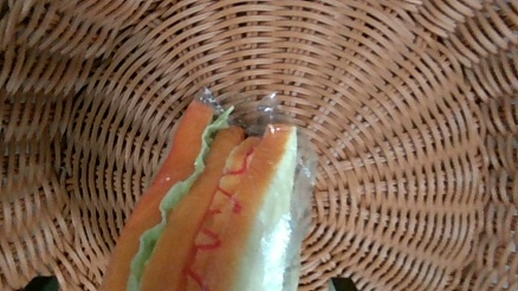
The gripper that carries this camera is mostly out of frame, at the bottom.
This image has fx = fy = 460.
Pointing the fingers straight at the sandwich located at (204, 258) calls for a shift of 0.3 cm right and 1.7 cm up.
